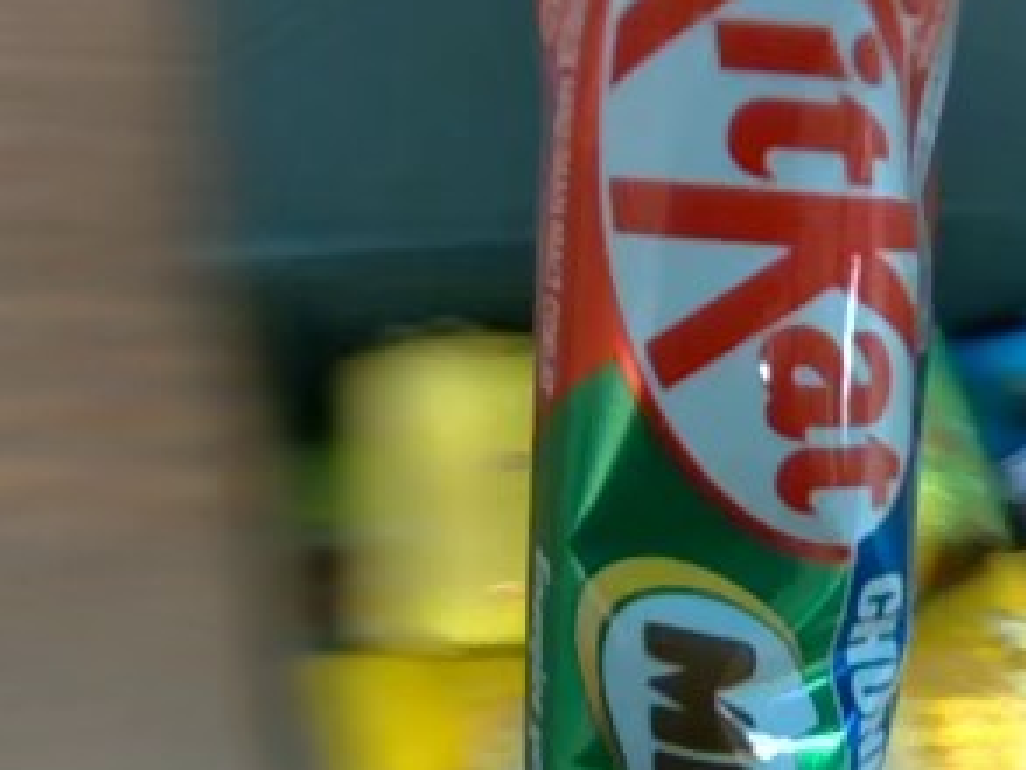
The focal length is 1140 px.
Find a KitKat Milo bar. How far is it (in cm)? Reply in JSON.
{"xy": [747, 33], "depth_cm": 5.6}
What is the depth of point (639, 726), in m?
0.064
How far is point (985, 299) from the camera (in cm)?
24.2
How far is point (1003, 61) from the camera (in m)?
0.240
